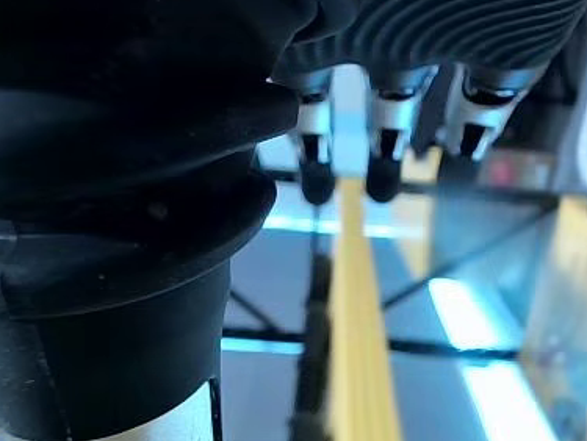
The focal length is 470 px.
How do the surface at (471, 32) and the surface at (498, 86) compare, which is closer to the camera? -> surface at (471, 32)
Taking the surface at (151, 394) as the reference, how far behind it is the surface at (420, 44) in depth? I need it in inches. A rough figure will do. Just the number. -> 1
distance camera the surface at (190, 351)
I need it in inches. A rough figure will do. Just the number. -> 3
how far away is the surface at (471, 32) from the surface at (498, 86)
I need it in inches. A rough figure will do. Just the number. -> 1
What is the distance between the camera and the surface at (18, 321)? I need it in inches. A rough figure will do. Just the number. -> 2
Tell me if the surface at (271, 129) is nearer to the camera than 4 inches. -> yes
